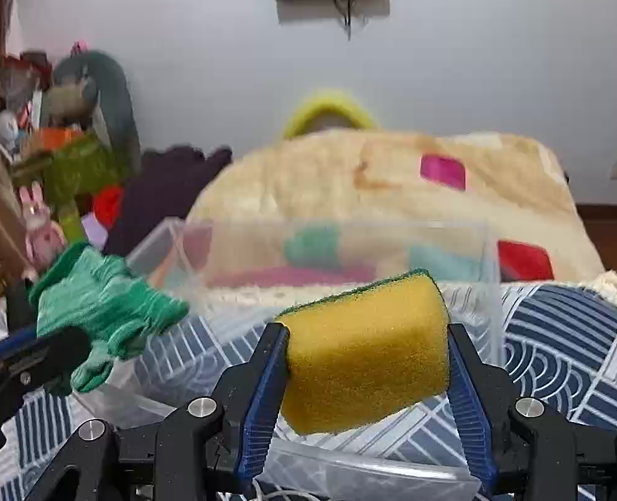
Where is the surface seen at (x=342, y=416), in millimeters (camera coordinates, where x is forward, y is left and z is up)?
(115, -10, -53)

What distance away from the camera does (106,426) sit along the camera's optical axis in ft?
0.234

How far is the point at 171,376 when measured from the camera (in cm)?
26.5

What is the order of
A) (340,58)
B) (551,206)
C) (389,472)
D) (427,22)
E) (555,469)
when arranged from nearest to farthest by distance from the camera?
(555,469) < (389,472) < (551,206) < (427,22) < (340,58)

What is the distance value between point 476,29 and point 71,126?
5.748ft

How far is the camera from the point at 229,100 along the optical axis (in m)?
1.500

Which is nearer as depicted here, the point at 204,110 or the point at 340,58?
the point at 340,58

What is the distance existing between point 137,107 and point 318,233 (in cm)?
166.9

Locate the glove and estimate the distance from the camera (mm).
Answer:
(104, 309), 166 mm

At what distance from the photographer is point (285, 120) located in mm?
1507

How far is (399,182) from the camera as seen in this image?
633mm

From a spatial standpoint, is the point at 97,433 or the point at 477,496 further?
the point at 477,496

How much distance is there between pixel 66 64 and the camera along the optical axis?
139.9 centimetres

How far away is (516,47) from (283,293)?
137.2 centimetres

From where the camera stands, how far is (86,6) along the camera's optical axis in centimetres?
131.8

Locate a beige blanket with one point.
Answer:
(392, 178)

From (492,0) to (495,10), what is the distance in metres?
0.038

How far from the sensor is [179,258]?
0.321 meters

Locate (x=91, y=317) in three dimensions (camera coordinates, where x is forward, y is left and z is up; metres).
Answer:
(0.162, 0.106, -0.032)

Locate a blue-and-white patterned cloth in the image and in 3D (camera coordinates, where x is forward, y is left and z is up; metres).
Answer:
(576, 350), at (0.183, -0.157, -0.062)
